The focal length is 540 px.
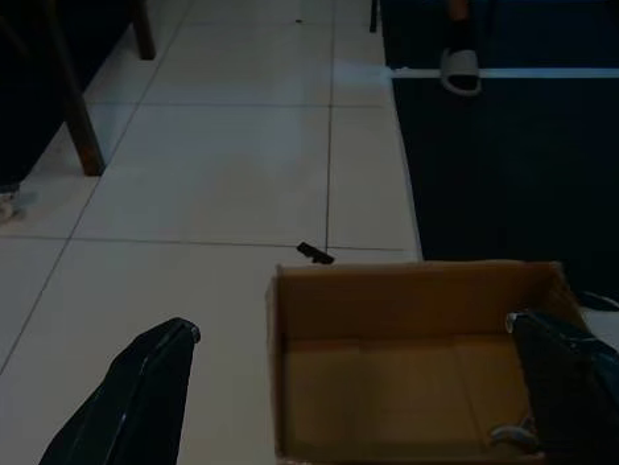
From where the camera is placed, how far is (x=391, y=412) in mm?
822

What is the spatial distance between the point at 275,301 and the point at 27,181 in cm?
77.3

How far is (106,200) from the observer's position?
118.4 cm

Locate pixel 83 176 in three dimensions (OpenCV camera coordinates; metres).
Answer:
(-0.522, -0.129, 1.242)

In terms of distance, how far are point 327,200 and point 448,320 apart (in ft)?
1.36

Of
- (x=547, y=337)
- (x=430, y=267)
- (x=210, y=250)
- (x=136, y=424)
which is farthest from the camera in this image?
(x=210, y=250)

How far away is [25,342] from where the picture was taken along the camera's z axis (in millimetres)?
926

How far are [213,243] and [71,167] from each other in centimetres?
44.0

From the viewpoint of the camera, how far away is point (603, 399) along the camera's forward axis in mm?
79

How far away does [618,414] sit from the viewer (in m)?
0.07

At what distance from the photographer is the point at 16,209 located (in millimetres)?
1158

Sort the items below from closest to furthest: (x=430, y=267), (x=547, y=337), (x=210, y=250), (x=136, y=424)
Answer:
1. (x=136, y=424)
2. (x=547, y=337)
3. (x=430, y=267)
4. (x=210, y=250)

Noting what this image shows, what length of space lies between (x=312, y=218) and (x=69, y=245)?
50.0cm

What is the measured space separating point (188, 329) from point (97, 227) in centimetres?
109.8

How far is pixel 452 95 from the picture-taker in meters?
1.49

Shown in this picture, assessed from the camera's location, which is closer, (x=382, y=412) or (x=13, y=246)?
(x=382, y=412)

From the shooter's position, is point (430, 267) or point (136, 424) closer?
point (136, 424)

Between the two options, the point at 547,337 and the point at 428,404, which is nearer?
the point at 547,337

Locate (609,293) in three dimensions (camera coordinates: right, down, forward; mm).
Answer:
(558, 115, 1009)

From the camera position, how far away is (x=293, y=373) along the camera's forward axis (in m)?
0.87

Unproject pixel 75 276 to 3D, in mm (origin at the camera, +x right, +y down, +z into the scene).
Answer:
(-451, 86, 1031)

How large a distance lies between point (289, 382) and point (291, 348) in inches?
2.48

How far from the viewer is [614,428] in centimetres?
7.7
